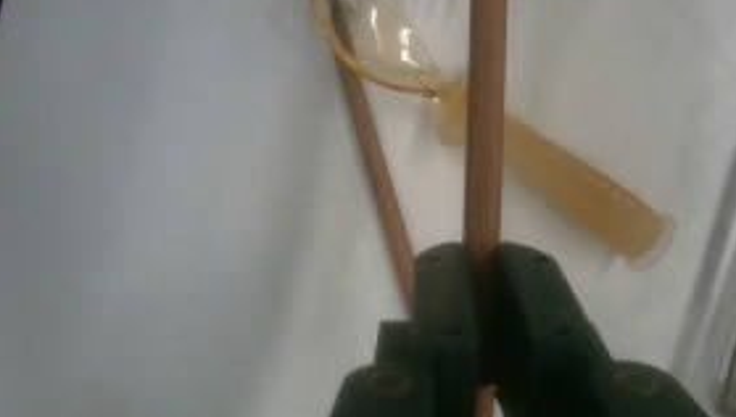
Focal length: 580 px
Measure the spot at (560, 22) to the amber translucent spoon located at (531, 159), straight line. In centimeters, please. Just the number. 4.4
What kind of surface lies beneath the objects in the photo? The objects are above a plain, whitish surface.
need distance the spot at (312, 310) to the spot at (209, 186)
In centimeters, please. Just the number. 4.5
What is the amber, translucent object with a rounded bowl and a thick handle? A spoon
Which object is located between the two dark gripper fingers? A thin brown stick
